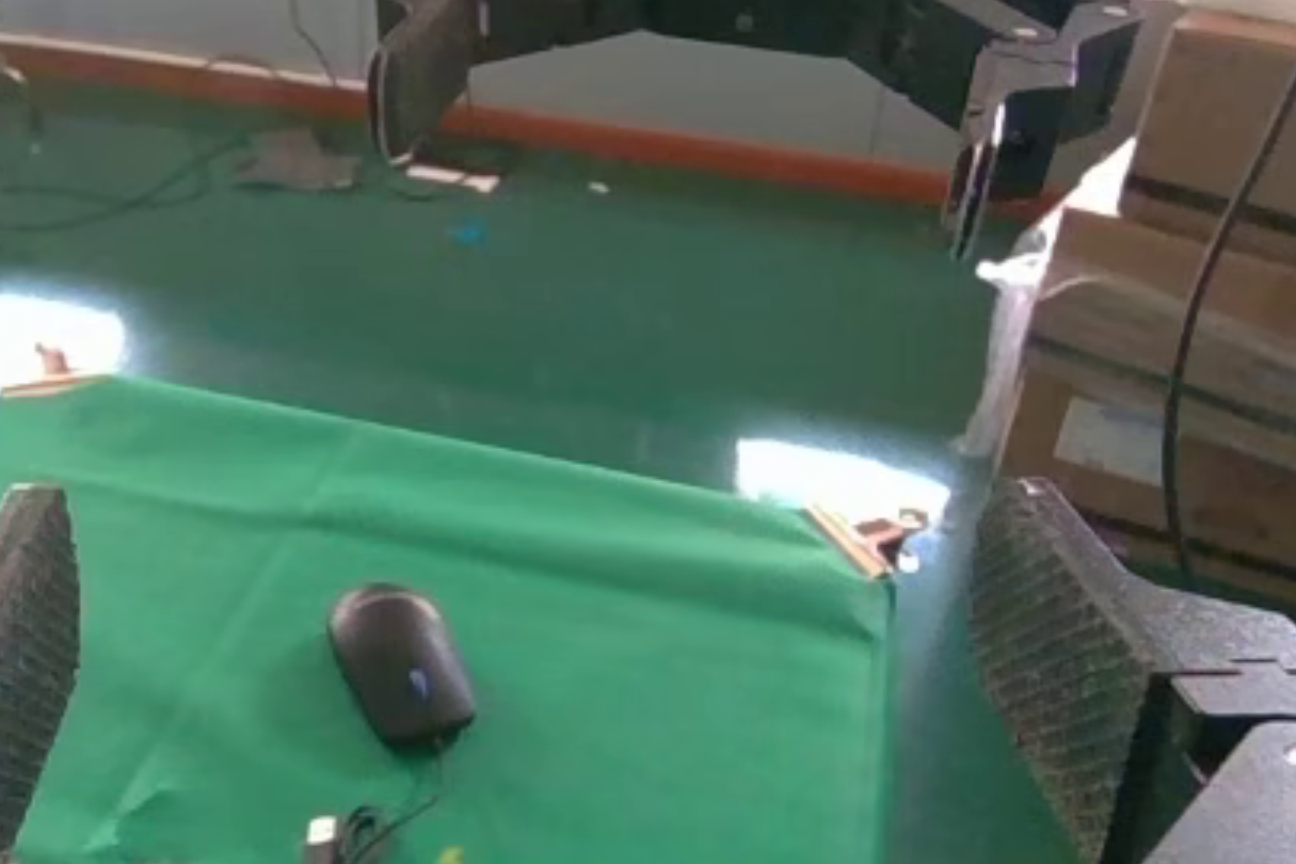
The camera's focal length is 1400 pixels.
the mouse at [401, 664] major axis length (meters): 0.093
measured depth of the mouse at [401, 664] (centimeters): 71.0
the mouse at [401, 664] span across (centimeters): 5.9
